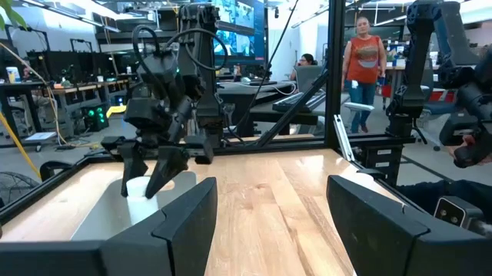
Where does the bottle at pixel 142,206 sit relative to the end effector, in its frame, along all three axes?
A) 16.0 centimeters to the right; 15.1 centimeters down; 20.0 centimeters forward
B) 16.0 centimeters to the left; 15.1 centimeters up; 20.0 centimeters forward
C) 16.0 centimeters to the right; 15.1 centimeters up; 20.0 centimeters forward
D) 16.0 centimeters to the left; 15.1 centimeters down; 20.0 centimeters forward
Answer:
D
